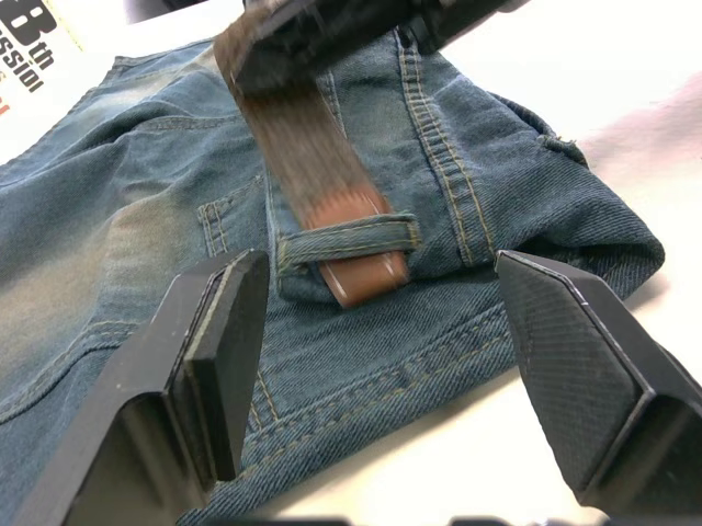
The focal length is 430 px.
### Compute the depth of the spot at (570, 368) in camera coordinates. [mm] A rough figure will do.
74mm

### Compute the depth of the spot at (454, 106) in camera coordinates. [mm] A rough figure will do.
217mm

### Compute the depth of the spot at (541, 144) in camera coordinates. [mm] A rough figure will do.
181mm

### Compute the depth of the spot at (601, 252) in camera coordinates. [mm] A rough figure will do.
147mm

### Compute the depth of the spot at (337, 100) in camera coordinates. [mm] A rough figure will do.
245mm

